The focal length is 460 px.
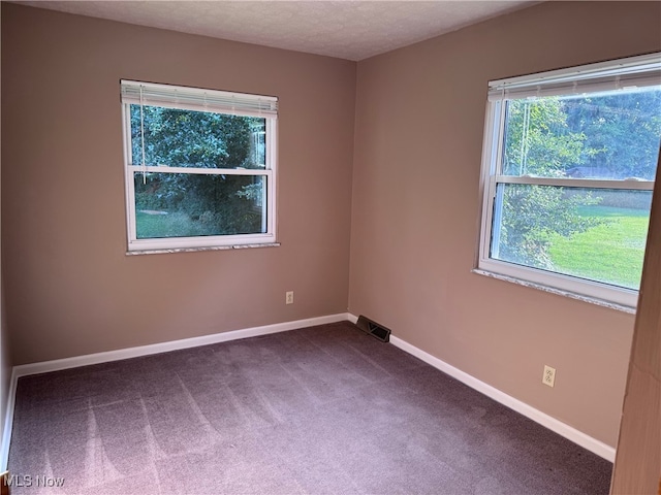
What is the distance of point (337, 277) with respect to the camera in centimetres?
416

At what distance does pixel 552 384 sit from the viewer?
2545 mm

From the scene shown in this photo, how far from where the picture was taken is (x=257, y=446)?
2.32 metres

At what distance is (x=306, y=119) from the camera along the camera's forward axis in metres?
3.72

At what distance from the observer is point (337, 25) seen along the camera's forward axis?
2904mm

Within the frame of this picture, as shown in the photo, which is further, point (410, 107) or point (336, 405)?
point (410, 107)

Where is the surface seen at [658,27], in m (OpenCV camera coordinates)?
(1.42, -0.95, 1.98)

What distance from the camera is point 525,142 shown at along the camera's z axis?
2.68 meters

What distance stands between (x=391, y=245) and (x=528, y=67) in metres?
1.61

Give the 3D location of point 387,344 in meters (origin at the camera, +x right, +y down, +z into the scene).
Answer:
(0.46, 0.79, 3.70)

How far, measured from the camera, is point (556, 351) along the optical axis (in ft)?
8.23

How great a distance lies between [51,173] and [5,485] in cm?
184

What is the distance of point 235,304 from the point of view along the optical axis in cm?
368

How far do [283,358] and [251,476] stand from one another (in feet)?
4.30

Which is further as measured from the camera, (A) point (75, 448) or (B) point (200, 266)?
(B) point (200, 266)

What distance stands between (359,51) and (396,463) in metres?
2.88

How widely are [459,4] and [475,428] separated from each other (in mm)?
2330

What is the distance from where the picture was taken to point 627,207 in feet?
7.22

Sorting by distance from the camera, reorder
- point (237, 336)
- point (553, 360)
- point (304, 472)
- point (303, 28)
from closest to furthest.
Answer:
point (304, 472), point (553, 360), point (303, 28), point (237, 336)

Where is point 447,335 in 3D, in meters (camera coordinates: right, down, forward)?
(0.82, 0.62, 3.21)

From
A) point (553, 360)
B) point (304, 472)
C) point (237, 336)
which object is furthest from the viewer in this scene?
point (237, 336)

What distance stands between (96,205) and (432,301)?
7.88 feet

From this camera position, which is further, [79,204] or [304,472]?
[79,204]
